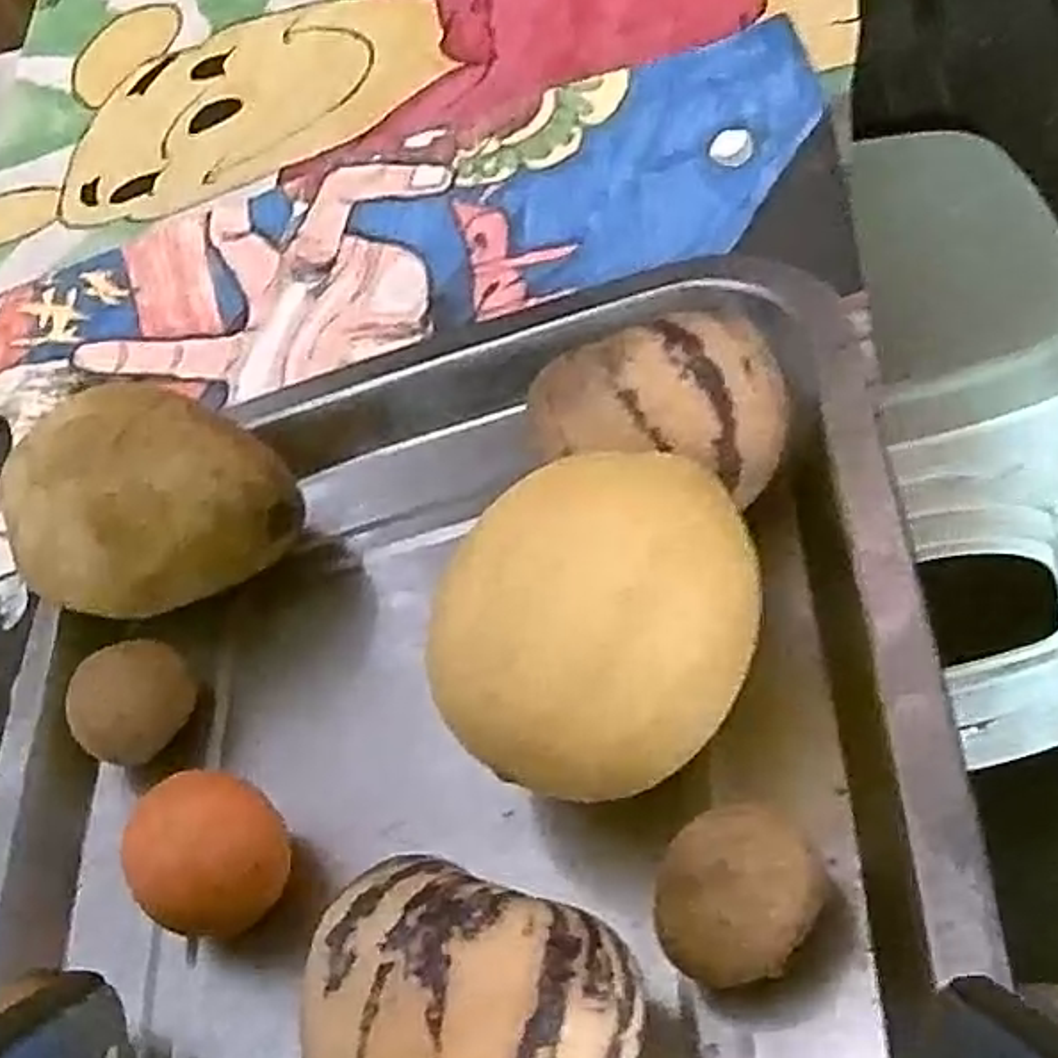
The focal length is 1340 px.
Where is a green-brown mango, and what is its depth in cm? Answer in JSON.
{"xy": [148, 497], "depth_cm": 28.3}
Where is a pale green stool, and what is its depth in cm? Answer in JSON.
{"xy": [1003, 442], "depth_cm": 65.3}
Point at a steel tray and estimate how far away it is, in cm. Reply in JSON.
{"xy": [886, 654], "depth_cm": 22.3}
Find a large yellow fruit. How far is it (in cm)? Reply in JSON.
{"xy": [599, 647], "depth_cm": 21.3}
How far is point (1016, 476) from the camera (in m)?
0.673
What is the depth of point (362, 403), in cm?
32.2
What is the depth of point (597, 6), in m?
0.428
